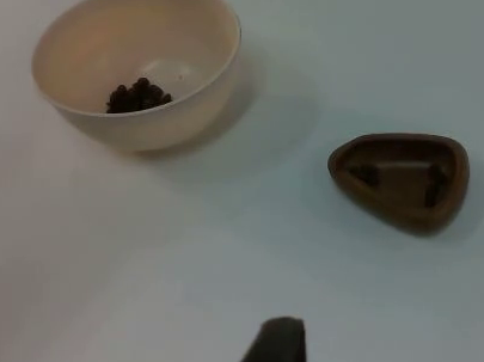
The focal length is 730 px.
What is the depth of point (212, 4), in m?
0.545
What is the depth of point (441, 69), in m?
0.578
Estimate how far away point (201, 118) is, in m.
0.506
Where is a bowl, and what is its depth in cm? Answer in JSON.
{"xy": [165, 32], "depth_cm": 57.9}
